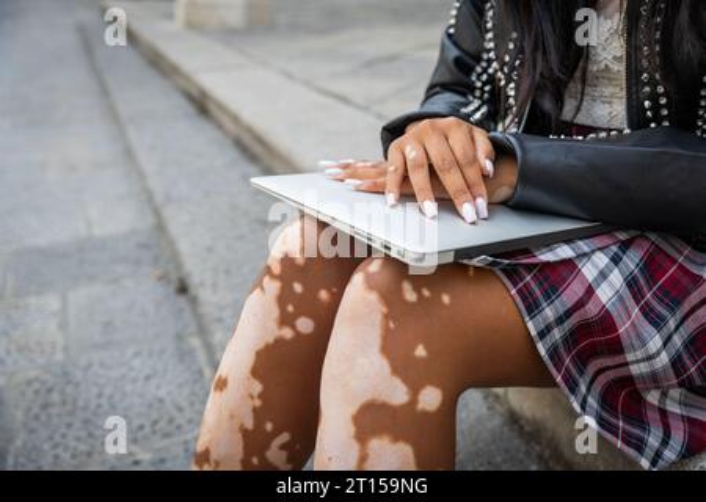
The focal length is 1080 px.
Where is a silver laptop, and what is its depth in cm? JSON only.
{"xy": [414, 226], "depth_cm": 103.8}
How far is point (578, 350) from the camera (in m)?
1.073
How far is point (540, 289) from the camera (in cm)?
105.6
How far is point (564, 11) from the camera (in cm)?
125.1
